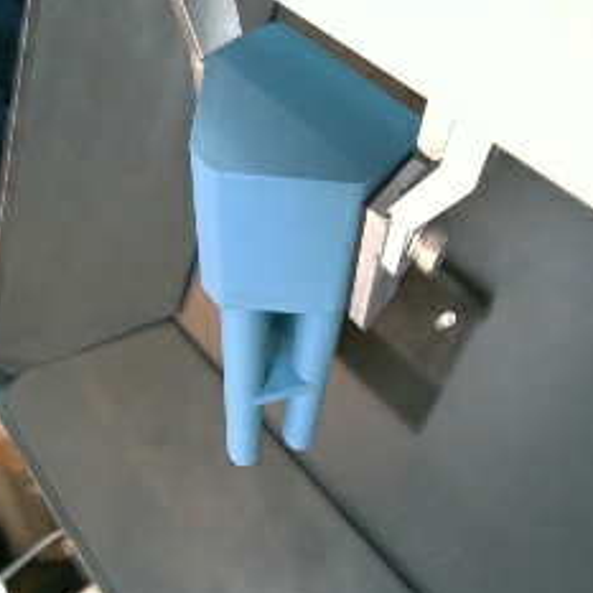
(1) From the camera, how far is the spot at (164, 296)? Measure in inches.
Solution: 19.3 in
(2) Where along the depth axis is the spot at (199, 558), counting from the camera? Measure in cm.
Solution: 40.5 cm
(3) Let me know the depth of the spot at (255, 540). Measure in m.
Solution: 0.412 m
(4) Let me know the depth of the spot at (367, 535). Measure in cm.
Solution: 42.1 cm
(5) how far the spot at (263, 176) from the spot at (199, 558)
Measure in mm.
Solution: 387 mm
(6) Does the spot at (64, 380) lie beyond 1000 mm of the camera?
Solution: no
